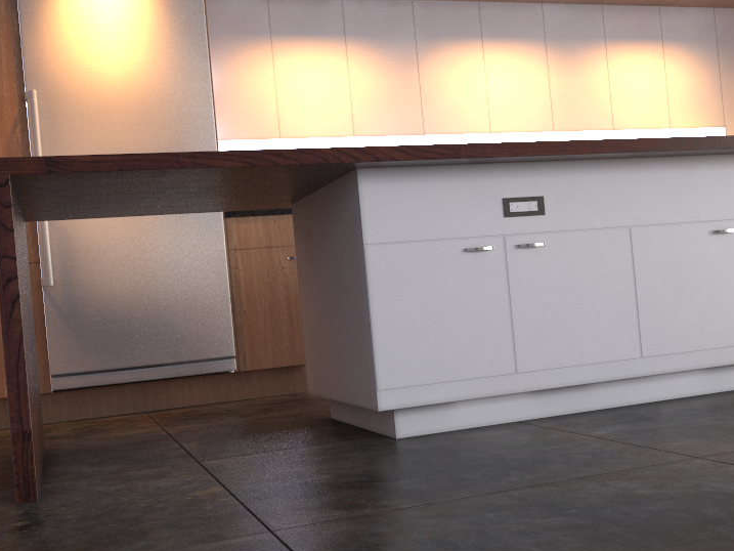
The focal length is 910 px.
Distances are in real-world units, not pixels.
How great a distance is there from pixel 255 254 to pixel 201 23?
1285 mm

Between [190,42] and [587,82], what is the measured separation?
2.90m

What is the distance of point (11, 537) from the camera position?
209cm

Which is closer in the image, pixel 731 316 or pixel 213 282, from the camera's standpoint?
pixel 731 316

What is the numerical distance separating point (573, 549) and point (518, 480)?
615 mm

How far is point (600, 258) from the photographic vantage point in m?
3.28

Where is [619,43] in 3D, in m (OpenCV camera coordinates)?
(1.81, -1.66, 6.51)

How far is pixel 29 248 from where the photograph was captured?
465 centimetres

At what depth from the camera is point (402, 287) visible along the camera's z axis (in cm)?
303

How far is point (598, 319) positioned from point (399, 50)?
322cm

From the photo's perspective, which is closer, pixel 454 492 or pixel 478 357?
pixel 454 492

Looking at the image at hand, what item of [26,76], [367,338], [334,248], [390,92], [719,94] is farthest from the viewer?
[719,94]

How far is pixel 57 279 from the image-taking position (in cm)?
464

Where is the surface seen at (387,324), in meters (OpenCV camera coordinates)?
(0.07, 0.16, 3.00)

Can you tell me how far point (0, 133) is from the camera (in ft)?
15.2

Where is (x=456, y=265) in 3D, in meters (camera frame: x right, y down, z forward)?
(0.30, -0.03, 3.09)

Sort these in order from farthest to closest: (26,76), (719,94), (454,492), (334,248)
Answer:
(719,94) > (26,76) > (334,248) > (454,492)

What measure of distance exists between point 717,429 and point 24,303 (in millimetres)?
2109

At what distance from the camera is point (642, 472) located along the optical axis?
2151 mm

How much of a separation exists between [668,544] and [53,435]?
3199 millimetres

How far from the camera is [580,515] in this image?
5.91 feet

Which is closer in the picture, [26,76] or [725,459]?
[725,459]

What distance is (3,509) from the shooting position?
2.43 m
